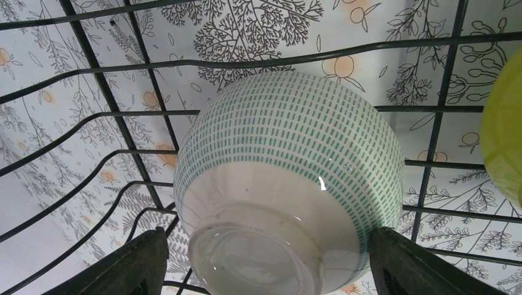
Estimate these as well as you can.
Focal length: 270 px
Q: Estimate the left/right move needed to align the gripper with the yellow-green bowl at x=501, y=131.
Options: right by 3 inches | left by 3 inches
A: right by 3 inches
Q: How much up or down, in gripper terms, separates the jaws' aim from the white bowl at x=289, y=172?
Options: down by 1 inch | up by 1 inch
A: up by 1 inch
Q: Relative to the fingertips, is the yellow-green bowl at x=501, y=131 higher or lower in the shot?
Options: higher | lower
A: higher
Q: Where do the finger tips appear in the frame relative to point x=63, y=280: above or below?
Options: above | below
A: above
